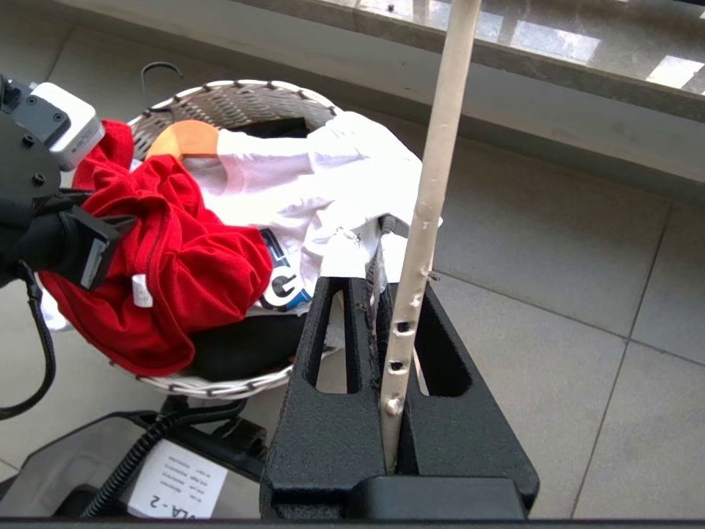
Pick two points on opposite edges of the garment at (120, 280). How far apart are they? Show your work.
Physical span ≈ 18.2 cm
Opposite edges: (78, 330), (198, 190)
Apparent span = √((198 − 78)² + (330 − 190)²) = 184 px
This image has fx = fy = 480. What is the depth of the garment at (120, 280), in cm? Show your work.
Depth = focal length × physical span ÷ apparent span = 480 × 18.2 ÷ 184 = 47.5 cm
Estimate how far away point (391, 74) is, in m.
0.722
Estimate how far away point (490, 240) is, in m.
0.788
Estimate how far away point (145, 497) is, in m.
0.561
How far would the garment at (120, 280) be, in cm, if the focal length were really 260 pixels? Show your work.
Depth = focal length × physical span ÷ apparent span = 260 × 18.2 ÷ 184 = 25.7 cm
